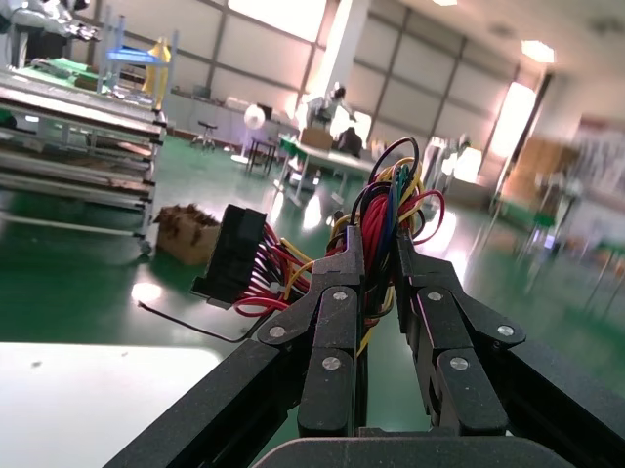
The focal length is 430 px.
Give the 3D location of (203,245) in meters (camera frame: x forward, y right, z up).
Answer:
(2.880, -0.708, -0.075)

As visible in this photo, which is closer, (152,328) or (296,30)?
(152,328)

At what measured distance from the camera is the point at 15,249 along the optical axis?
8.219 feet

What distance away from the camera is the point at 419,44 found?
736.3cm

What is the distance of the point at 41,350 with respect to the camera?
0.860 meters

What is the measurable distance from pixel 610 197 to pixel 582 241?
2.771 feet

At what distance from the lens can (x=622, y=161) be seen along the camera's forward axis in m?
6.563

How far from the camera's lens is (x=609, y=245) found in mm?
6510

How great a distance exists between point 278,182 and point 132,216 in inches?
123.80

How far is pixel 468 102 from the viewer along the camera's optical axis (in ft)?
25.922

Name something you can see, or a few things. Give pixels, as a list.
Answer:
- black plug (230,252)

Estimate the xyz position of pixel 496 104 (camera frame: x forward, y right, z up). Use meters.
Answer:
(7.980, 3.576, 2.515)

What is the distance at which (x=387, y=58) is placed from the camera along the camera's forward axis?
737.4 centimetres

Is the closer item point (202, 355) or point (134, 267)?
point (202, 355)

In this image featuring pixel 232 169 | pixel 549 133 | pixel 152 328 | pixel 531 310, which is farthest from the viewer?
pixel 549 133

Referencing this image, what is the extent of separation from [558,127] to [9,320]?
8499mm

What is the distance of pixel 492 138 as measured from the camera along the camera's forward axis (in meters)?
8.110

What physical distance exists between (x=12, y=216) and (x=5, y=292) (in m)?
0.776
